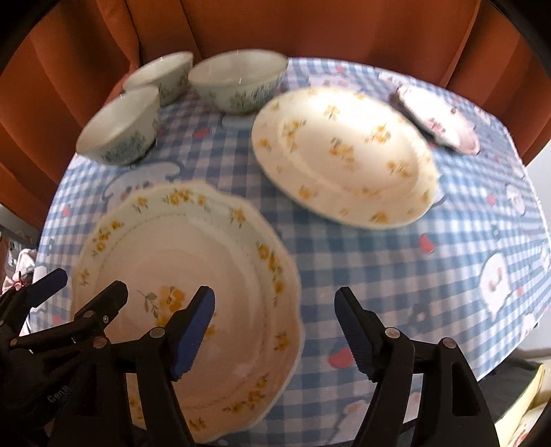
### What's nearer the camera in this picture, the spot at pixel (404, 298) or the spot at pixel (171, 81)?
spot at pixel (404, 298)

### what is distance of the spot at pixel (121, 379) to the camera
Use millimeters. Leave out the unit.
55

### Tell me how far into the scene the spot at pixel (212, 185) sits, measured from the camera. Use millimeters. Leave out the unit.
205

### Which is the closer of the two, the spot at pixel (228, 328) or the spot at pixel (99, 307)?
spot at pixel (99, 307)

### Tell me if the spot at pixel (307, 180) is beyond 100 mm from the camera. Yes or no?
Yes

